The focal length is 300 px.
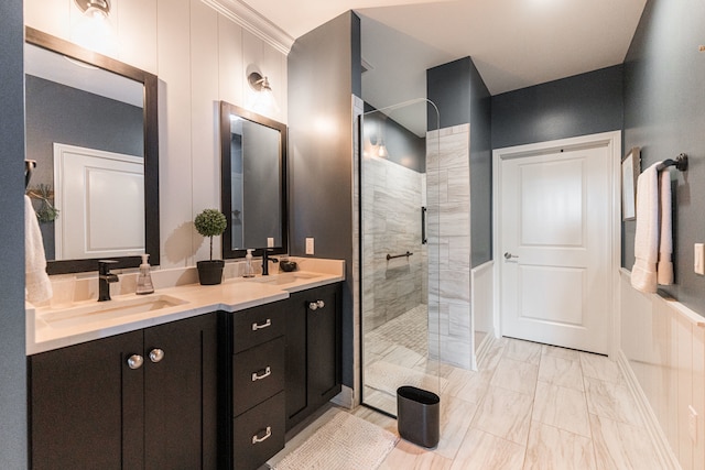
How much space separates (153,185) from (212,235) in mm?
394

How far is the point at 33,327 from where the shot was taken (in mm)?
871

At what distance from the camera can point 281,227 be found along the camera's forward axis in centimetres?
233

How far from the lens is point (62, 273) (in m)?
1.33

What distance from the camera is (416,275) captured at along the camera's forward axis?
2.48 m

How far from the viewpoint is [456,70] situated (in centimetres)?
265

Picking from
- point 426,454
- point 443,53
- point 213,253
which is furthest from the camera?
point 443,53

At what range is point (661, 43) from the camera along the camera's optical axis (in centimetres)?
168

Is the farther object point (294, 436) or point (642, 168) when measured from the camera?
point (642, 168)

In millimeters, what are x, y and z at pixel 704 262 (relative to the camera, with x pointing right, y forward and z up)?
(1371, 1161, -107)

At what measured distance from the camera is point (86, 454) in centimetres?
97

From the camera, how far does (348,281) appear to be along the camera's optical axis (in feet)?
6.79

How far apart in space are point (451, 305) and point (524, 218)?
138cm

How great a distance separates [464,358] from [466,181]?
156 centimetres

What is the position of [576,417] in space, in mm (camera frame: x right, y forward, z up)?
(1443, 1920, -1177)

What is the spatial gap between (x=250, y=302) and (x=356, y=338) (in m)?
0.94

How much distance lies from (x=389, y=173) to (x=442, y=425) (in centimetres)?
187

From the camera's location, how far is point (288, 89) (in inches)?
93.8

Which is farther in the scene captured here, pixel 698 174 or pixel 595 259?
pixel 595 259

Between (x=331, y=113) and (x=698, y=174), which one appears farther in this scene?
(x=331, y=113)

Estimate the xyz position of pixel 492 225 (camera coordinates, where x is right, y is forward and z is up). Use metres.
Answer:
(1.57, 3.32, 0.11)

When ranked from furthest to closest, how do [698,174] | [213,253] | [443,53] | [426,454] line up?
[443,53] > [213,253] > [426,454] > [698,174]

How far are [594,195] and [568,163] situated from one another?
1.28 feet
